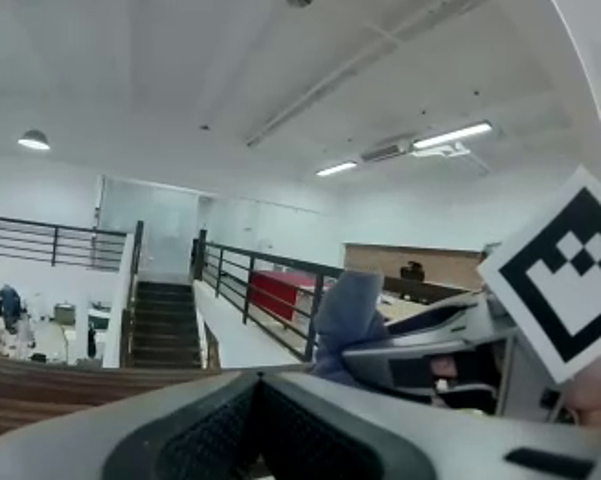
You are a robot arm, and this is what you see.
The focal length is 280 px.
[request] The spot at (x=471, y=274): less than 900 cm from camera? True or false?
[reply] true
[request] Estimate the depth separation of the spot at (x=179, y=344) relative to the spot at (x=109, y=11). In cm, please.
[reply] It's 233 cm deeper.
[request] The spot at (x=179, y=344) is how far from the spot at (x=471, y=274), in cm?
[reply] ~547 cm
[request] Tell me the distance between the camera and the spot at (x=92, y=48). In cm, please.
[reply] Roughly 292 cm from the viewpoint.
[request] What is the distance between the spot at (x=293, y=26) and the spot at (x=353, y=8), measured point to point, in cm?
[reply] It's about 76 cm.
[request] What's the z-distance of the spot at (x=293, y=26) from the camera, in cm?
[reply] Close to 285 cm.
